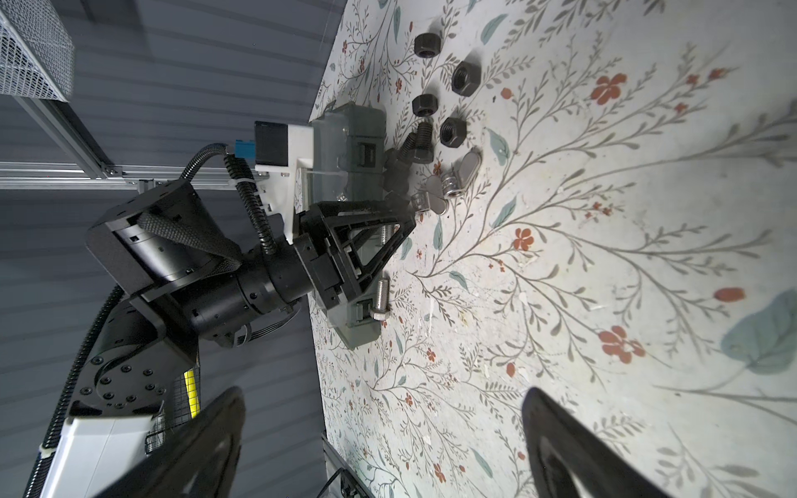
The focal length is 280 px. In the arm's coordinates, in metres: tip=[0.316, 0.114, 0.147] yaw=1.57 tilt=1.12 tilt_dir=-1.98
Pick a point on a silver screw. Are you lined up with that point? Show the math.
Silver screw: pixel (381, 297)
Going straight down, the gripper lands at: (593, 323)
Error right in the image ≈ -0.237 m
Error up in the image ≈ -0.045 m, ignoring height (the point only appears above the landing spot because of the viewpoint)
Image right, in the arm's axes = (cos(yaw), sin(yaw)) = (cos(1.57), sin(1.57)) = (0.001, 1.000)
Image up, in the arm's axes = (-sin(yaw), cos(yaw)) = (-1.000, 0.001)
Move = error right × image right + error up × image up = -0.237 × (0.001, 1.000) + (-0.045) × (-1.000, 0.001) = (0.045, -0.237) m
Target = tip + move = (0.316, 0.114) + (0.045, -0.237) = (0.361, -0.123) m
Distance to move = √(0.045² + (-0.237)²) = 0.241 m
Lined up (within 0.02 m)? 0.241 ≥ 0.02, so no
